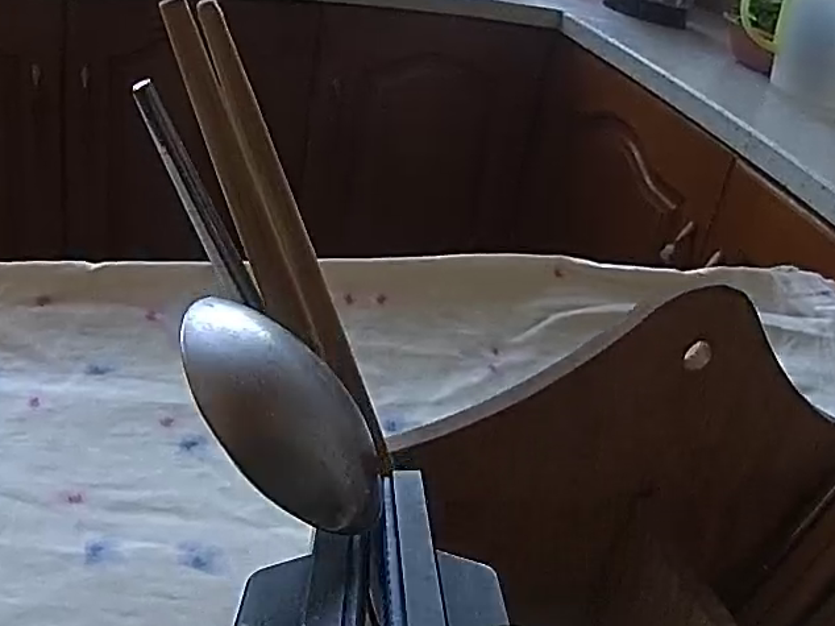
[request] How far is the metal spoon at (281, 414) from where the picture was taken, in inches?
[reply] 3.9 inches
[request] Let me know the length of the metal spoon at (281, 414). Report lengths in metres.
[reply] 0.038 metres
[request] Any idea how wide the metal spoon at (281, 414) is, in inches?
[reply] 0.7 inches
